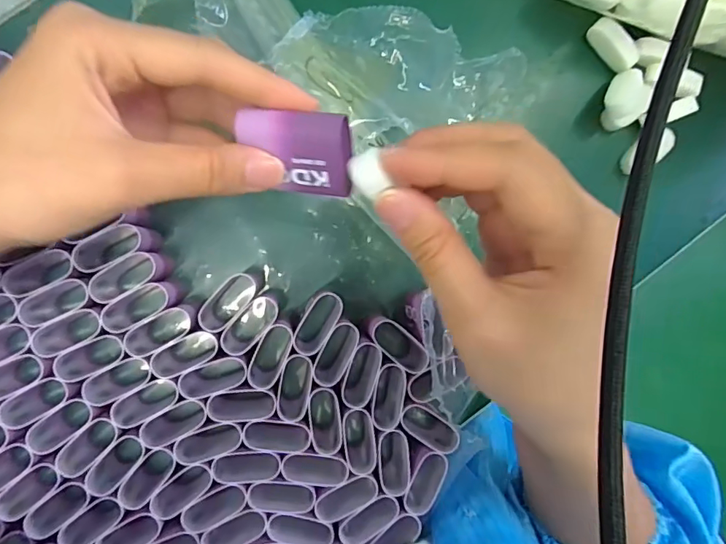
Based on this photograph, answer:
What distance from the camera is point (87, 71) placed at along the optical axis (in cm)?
15.5

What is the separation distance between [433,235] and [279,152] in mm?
65

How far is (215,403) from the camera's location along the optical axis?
0.281m

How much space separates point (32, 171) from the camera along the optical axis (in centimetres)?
15.0

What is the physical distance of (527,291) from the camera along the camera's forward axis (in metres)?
0.172

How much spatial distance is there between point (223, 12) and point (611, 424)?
0.789 feet

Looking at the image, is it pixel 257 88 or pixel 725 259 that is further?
pixel 725 259

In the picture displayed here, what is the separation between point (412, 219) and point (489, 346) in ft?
0.169

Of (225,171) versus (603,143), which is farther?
(603,143)

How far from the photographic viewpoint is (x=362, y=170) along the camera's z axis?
0.581 ft

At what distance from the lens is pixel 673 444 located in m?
0.283

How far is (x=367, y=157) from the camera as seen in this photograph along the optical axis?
176 mm

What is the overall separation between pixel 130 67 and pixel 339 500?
0.227 m

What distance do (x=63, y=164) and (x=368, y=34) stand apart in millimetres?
183

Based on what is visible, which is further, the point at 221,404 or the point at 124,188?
the point at 221,404

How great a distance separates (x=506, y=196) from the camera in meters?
0.164

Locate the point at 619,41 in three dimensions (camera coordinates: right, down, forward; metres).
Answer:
(0.154, -0.139, 0.306)

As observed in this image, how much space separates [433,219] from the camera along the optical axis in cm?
17.6

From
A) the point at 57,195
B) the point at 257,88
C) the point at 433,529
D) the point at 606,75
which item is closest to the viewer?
the point at 57,195

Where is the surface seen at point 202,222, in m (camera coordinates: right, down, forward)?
(-0.093, -0.029, 0.284)

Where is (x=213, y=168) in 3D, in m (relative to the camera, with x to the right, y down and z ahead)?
(-0.053, -0.037, 0.173)

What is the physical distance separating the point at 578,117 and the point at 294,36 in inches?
7.45

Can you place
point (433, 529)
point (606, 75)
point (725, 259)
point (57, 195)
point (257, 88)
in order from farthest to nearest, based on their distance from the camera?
point (725, 259), point (606, 75), point (433, 529), point (257, 88), point (57, 195)
